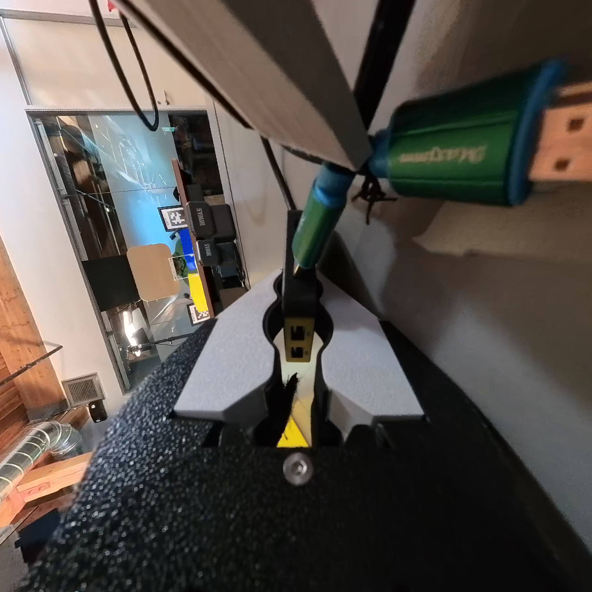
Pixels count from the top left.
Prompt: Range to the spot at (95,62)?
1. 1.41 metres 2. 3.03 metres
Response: 2

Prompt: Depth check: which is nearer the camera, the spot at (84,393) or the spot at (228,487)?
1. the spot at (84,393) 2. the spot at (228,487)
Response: 2

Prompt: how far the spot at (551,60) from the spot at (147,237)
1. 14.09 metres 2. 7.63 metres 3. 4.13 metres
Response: 3

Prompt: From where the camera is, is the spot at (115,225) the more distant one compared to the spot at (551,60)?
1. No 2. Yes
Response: 2

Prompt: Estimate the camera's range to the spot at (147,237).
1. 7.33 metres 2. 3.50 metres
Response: 2

